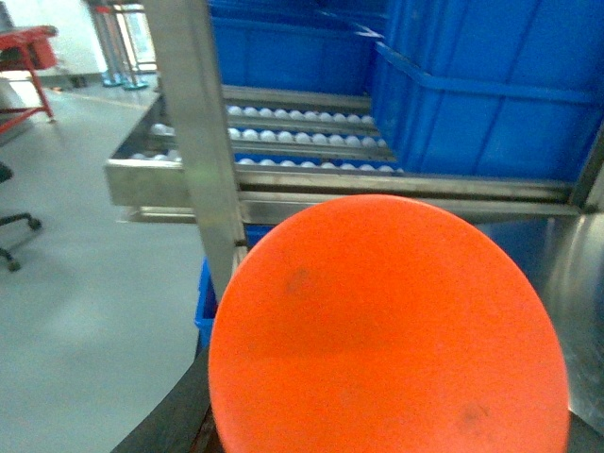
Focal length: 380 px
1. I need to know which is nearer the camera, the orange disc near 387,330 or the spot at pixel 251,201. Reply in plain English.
Should be the orange disc near 387,330.
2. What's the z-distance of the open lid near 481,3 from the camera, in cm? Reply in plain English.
I can't spot any open lid.
